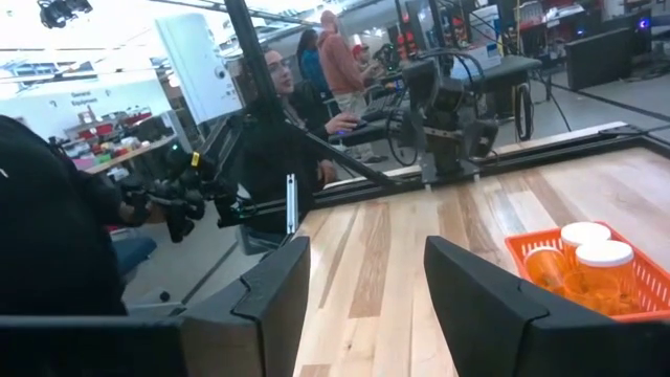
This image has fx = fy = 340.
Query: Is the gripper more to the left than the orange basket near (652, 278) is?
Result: Yes
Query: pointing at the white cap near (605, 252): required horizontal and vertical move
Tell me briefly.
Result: Move 25.3 cm right and 11.7 cm down.
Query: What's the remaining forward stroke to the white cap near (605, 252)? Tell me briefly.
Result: 19.2 cm in the pointing direction.
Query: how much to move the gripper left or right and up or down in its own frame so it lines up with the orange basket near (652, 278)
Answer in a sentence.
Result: It's 28.9 cm right and 13.4 cm down in the gripper's frame.
